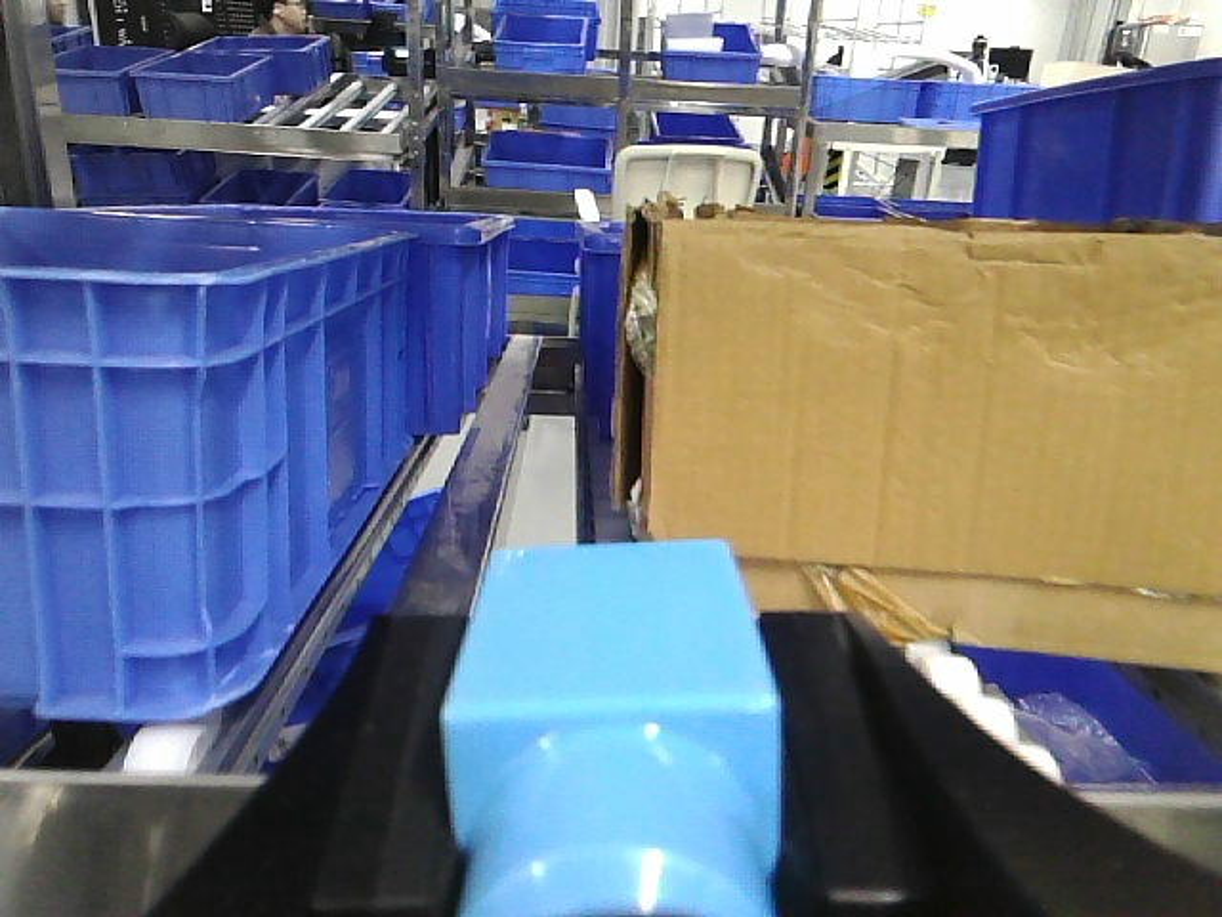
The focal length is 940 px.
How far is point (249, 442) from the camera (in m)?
0.360
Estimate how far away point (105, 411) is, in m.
0.314
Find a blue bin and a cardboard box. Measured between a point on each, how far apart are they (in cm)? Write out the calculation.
Blue bin: at (191, 421), depth: about 32.5 cm
Cardboard box: at (917, 383), depth: about 42.4 cm
Offset across the image: about 28.1 cm
Depth offset = 42.4 - 32.5 = 9.9 cm
Total distance = sqrt(offset across the image^2 + depth offset^2) = sqrt(28.1^2 + 9.9^2) = 29.8 cm
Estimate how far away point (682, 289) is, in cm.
42.2
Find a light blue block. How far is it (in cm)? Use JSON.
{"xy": [608, 631], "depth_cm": 9.3}
